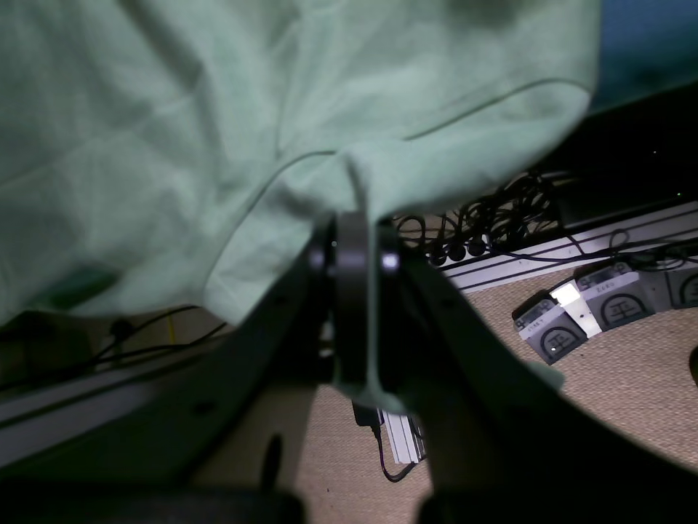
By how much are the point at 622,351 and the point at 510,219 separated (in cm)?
33.1

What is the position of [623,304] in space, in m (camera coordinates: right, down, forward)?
(0.504, 0.078, 0.706)

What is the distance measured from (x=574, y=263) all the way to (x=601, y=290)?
72 mm

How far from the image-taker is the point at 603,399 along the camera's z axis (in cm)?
75.9

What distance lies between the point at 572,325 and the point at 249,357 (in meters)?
0.82

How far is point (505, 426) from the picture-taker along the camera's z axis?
5.2cm

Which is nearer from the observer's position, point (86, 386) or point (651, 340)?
point (86, 386)

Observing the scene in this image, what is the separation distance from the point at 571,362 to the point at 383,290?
0.84 m

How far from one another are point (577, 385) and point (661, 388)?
0.462 ft

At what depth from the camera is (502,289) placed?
83.7cm

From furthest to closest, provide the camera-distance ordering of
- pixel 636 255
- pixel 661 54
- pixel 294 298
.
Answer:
pixel 636 255
pixel 661 54
pixel 294 298

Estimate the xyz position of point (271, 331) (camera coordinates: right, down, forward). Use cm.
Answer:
(-1.4, 1.3, 7.6)

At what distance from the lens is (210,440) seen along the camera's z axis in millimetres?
53

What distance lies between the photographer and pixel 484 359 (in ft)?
0.22

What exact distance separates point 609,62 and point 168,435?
16.0cm

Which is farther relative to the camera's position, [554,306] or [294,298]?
[554,306]

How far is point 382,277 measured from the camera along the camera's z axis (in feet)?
0.32

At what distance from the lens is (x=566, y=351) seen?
0.75m

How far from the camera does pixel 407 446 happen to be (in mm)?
916

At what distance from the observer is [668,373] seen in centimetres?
70.9

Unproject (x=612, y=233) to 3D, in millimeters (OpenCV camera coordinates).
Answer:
(466, -51, 681)

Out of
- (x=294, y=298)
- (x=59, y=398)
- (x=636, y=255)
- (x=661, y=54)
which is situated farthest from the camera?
(x=636, y=255)

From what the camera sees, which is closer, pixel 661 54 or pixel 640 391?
pixel 661 54
